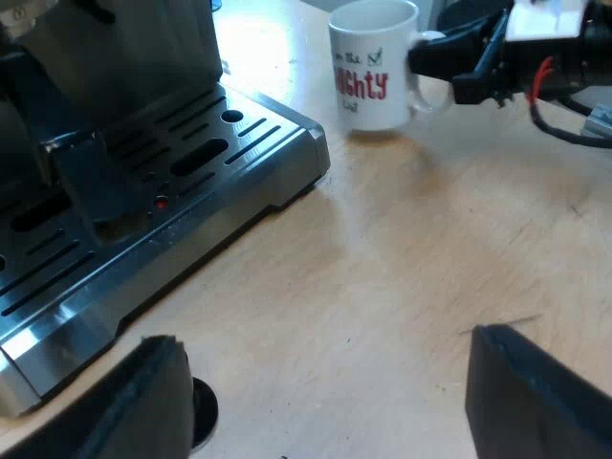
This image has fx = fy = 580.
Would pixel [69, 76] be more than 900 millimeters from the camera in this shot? No.
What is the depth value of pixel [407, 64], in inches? 19.8 inches.
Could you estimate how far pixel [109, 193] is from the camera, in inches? 8.8 inches.
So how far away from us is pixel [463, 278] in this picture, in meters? 0.454 meters.
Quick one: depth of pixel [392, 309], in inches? 16.9 inches.
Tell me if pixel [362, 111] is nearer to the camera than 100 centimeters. Yes.
